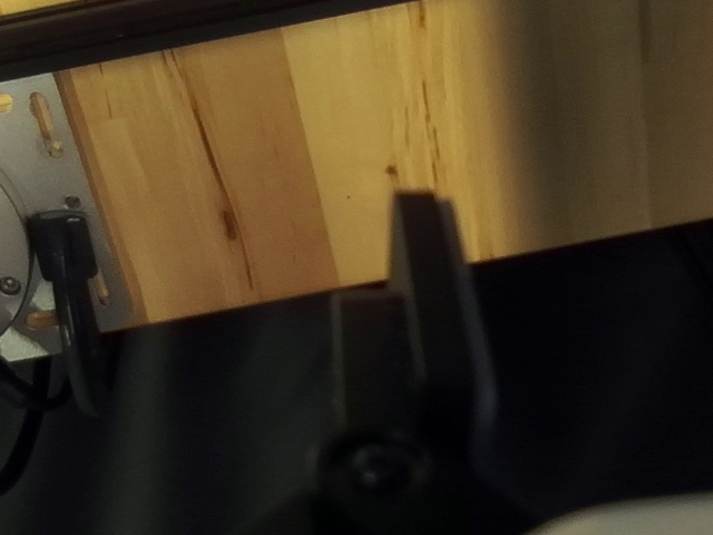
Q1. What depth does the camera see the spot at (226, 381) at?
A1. I'd say 634 millimeters.

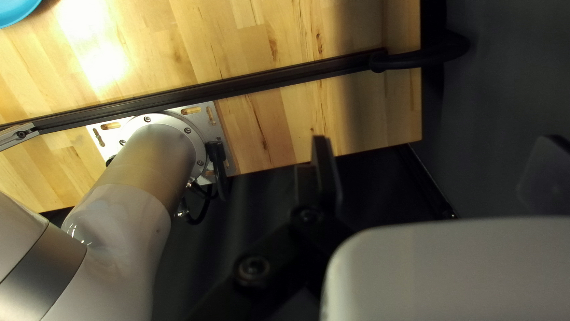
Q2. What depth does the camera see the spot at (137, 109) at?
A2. I'd say 474 millimeters.

